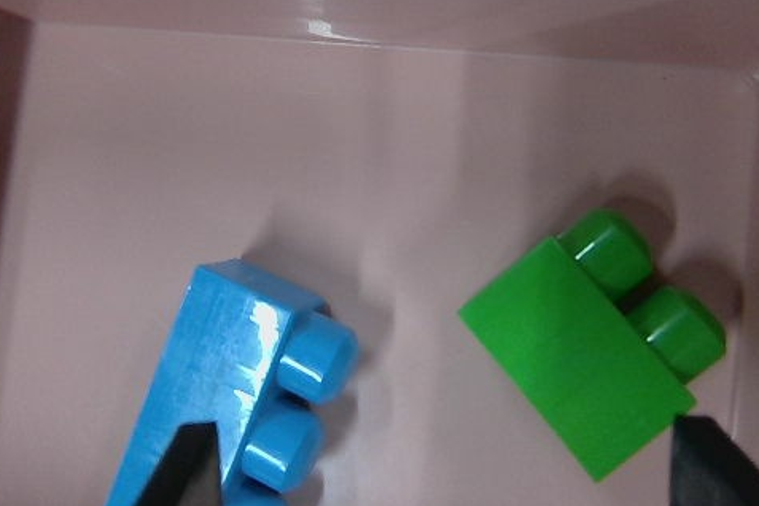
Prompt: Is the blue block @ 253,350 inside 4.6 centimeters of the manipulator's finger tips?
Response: no

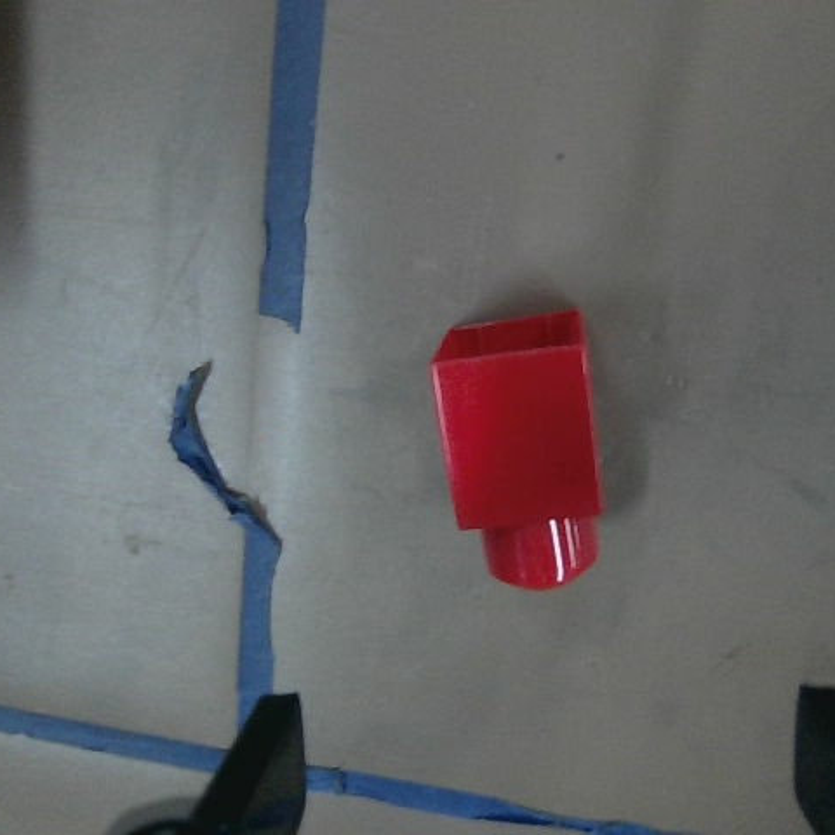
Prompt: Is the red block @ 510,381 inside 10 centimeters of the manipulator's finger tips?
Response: yes

